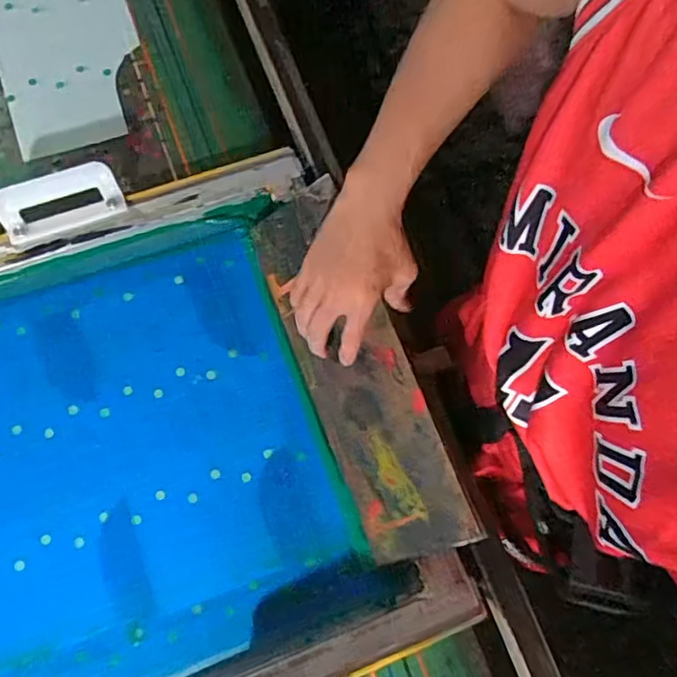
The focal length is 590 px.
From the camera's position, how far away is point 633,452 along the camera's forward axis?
323 mm

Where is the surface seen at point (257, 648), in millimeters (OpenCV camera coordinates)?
(-75, 289, 552)

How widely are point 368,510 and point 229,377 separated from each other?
19.8 centimetres

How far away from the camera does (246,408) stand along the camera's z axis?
61.5 cm

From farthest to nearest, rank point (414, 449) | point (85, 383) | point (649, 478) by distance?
point (85, 383)
point (414, 449)
point (649, 478)

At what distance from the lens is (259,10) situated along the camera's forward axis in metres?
0.744

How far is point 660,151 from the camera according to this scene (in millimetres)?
254

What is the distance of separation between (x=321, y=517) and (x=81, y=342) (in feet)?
1.015

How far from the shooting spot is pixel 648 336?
0.299m

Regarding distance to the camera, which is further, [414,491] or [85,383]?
[85,383]

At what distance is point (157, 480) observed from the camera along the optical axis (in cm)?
59.5

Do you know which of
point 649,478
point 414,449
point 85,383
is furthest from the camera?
point 85,383

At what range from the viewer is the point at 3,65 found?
69.6 centimetres

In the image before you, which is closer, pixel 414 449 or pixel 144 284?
pixel 414 449

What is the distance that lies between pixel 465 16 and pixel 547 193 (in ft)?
0.618

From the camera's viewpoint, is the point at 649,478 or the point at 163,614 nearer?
the point at 649,478

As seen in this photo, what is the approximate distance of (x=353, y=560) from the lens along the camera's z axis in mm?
580

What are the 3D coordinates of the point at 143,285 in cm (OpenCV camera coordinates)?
(-21.2, -5.8, 64.2)

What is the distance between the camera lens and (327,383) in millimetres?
598

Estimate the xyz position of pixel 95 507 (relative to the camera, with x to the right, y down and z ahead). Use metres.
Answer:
(-0.239, 0.166, 0.582)

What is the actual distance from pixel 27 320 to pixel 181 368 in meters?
0.170

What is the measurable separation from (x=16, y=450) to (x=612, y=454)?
54.6cm

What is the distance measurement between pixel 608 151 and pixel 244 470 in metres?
0.447
